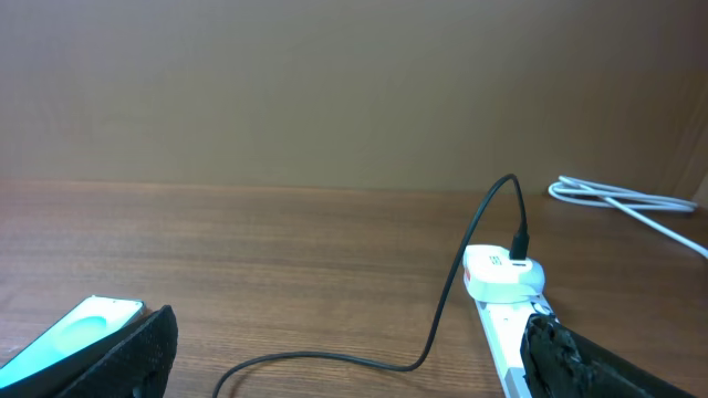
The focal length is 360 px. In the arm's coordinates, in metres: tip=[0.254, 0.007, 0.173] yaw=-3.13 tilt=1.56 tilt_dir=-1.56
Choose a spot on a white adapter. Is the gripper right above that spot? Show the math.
White adapter: pixel (505, 281)
Where the gripper would land: below the image
Offset right in the image ≈ 0.143 m
Offset up in the image ≈ 0.195 m
Image right, in the arm's axes = (cos(yaw), sin(yaw)) = (cos(-3.13), sin(-3.13)) = (-1.000, -0.012)
Image up, in the arm's axes = (-sin(yaw), cos(yaw)) = (0.012, -1.000)
Move = offset right × image right + offset up × image up = 0.143 × (-1.000, -0.012) + 0.195 × (0.012, -1.000) = (-0.141, -0.197) m
Goal = tip + move = (0.254, 0.007) + (-0.141, -0.197) = (0.113, -0.190) m
Length of the move = √((-0.141)² + (-0.197)²) = 0.242 m
Lined up (within 0.02 m)? 0.242 ≥ 0.02, so no
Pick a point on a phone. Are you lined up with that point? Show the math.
Phone: pixel (102, 314)
Where the gripper would land: below the image
Offset right in the image ≈ -0.239 m
Offset up in the image ≈ 0.191 m
Image right, in the arm's axes = (cos(yaw), sin(yaw)) = (cos(-3.13), sin(-3.13)) = (-1.000, -0.012)
Image up, in the arm's axes = (-sin(yaw), cos(yaw)) = (0.012, -1.000)
Move = offset right × image right + offset up × image up = -0.239 × (-1.000, -0.012) + 0.191 × (0.012, -1.000) = (0.241, -0.188) m
Goal = tip + move = (0.254, 0.007) + (0.241, -0.188) = (0.495, -0.181) m
Length of the move = √(0.241² + (-0.188)²) = 0.306 m
Lined up (within 0.02 m)? 0.306 ≥ 0.02, so no
